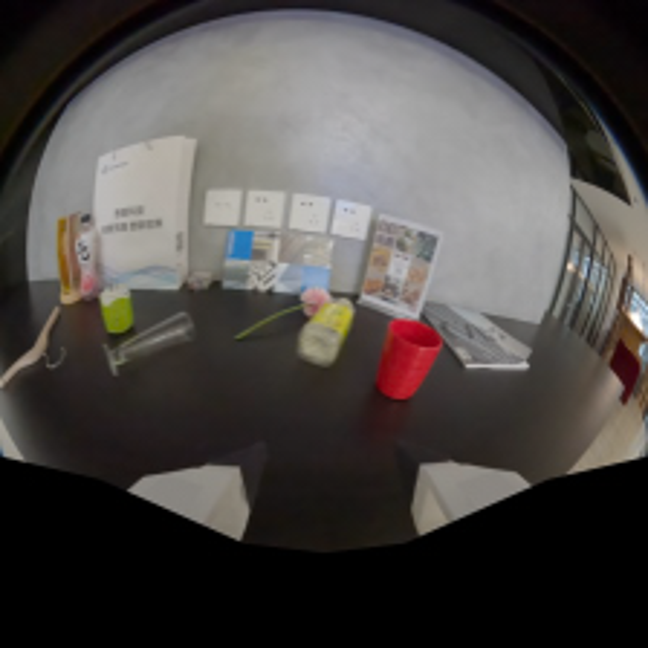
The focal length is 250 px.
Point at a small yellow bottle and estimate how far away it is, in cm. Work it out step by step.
Location: (319, 339)
Endpoints: (309, 322), (343, 337)
Size in the image = sqrt((343 - 309)**2 + (337 - 322)**2) = 37 px
Physical size ~ 5.2 cm
Distance from the camera = focal length * physical size / size in the image = 250 * 5.2 / 37 = 35.1 cm
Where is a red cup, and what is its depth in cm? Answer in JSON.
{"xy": [409, 348], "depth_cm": 27.8}
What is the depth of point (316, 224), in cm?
54.7
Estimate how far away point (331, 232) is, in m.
0.561
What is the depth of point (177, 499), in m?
0.070
